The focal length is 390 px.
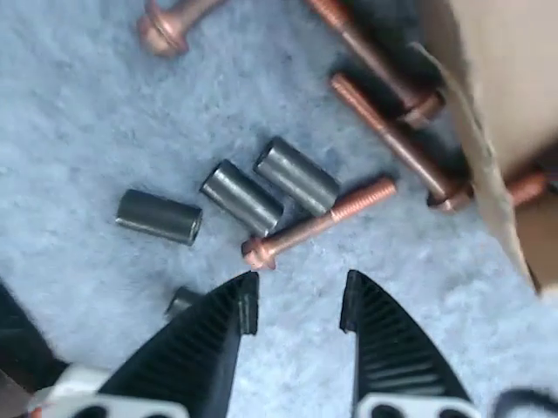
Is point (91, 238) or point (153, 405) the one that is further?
point (91, 238)

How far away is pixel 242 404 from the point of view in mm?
251

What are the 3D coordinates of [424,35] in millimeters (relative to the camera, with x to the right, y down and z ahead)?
(50, -64, 145)

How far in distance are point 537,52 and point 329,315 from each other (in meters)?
0.149

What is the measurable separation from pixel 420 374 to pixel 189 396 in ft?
0.156

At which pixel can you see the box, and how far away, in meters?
(514, 70), 0.146 meters

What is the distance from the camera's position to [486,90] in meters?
0.150

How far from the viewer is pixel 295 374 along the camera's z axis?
0.234m

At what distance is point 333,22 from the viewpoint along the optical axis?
138 mm

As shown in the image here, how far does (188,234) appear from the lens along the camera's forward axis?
17.4cm

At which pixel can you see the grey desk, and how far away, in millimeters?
[105, 113], 167 millimeters

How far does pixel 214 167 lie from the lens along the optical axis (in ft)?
0.573

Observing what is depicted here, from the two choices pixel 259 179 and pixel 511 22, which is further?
pixel 259 179

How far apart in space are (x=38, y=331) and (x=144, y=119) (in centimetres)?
15.4

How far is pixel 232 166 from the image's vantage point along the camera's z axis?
0.545 feet

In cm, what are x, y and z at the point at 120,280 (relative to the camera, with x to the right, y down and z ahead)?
(-8.9, 3.8, 21.0)

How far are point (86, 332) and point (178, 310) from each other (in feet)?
0.237

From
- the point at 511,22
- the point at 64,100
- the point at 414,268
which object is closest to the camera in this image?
the point at 511,22

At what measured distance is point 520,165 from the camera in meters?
0.163
